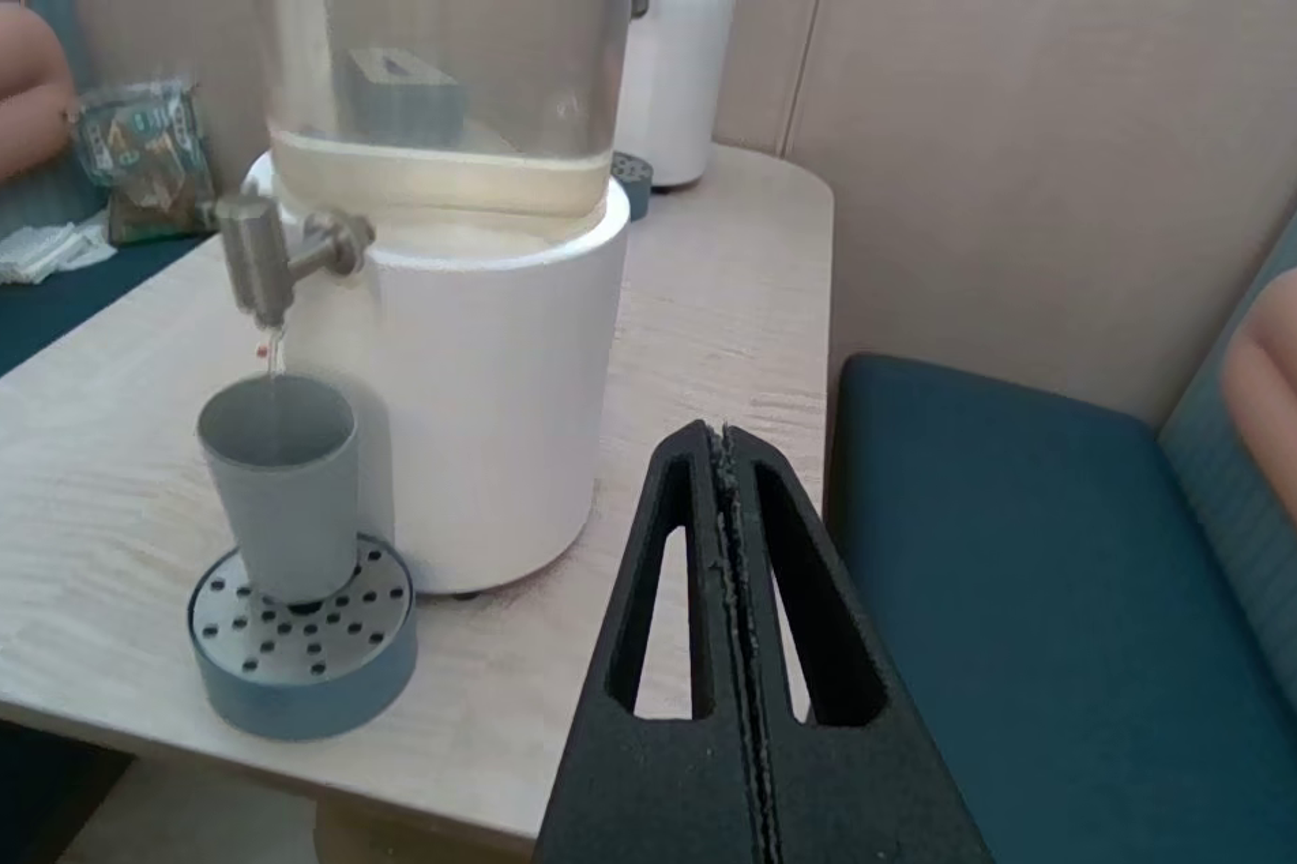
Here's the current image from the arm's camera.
- What does the cup measure across?
(a) 37mm
(b) 69mm
- (b)
- Give me the depth of the cup.
(a) 75mm
(b) 139mm
(c) 258mm
(d) 478mm
- (d)
- Estimate the physical length of the cup from the picture.
(a) 125mm
(b) 177mm
- (a)
